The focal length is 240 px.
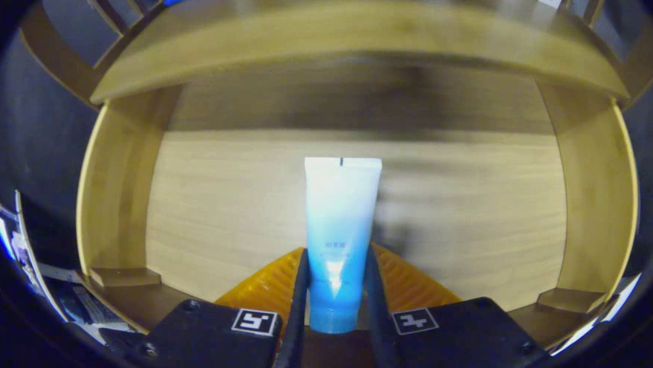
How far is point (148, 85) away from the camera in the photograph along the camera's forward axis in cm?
13.0

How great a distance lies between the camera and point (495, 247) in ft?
0.56

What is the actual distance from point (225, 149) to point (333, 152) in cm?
11.6

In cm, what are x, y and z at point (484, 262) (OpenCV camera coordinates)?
(13.9, 8.8, 16.9)

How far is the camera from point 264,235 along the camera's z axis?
8.14 inches

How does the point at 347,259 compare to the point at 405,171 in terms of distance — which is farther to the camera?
the point at 405,171

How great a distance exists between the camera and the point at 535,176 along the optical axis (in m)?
0.18

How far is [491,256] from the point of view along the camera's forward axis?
169 millimetres

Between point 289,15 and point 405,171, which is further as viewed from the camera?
point 405,171

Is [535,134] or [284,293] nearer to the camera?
[284,293]

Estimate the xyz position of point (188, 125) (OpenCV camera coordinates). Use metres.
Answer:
(-0.174, -0.077, 0.253)

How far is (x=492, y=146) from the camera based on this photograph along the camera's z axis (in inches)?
7.65

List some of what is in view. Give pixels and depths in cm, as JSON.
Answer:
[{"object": "open wooden drawer", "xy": [230, 204], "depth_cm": 21.9}]

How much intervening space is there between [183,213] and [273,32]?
217 millimetres

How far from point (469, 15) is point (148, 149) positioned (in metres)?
0.35

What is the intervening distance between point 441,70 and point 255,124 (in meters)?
0.22

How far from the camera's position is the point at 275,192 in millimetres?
217

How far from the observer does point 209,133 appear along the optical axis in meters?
0.24
